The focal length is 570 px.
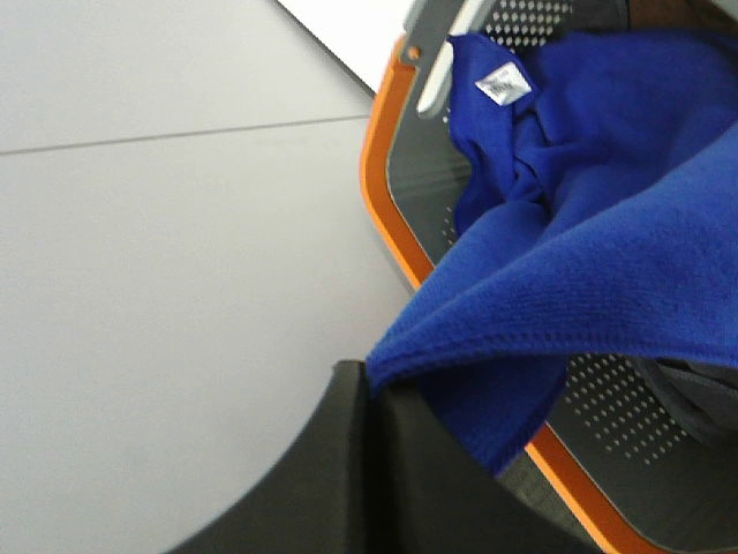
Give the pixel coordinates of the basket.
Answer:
(384, 219)

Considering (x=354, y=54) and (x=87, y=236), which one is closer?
(x=87, y=236)

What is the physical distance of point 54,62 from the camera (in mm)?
670

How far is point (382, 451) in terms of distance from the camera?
0.095 m

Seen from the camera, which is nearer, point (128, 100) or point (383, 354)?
point (383, 354)

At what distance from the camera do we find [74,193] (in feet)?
1.809

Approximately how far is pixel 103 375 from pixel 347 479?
1.386ft

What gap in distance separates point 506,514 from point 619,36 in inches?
17.58

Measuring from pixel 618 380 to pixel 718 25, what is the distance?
276 mm

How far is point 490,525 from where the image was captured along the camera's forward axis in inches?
2.50

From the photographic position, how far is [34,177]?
0.550 m

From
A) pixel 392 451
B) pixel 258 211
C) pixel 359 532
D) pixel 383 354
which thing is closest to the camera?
pixel 359 532

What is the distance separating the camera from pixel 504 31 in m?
0.457

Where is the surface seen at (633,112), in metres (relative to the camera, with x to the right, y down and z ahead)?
(0.192, -0.100, 0.413)

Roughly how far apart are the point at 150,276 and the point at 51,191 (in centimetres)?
13.5

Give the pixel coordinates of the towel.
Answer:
[599, 264]

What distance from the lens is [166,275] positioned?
0.519 m

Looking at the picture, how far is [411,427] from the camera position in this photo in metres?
0.089

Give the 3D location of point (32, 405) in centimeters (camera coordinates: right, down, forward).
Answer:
(-23.9, 11.0, 41.2)

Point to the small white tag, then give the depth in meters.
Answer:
[504,84], 0.446 meters
